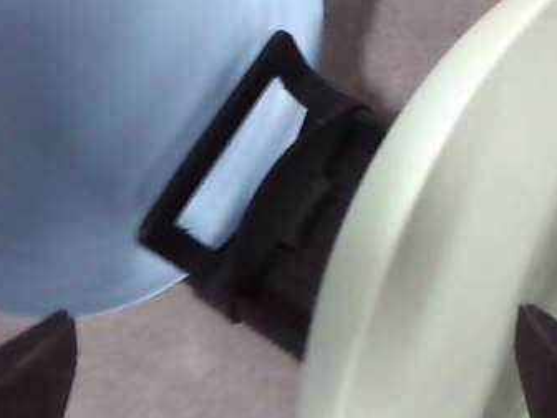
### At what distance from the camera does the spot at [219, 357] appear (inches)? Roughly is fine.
Approximately 14 in.

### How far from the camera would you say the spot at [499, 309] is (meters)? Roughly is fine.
About 0.25 m from the camera.

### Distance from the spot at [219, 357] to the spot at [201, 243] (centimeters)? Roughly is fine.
Around 6 cm.

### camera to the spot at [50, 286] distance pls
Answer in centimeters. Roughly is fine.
Looks like 30 cm.

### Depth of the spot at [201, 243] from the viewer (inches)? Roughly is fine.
It's about 13 in away.

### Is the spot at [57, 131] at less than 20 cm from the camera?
no

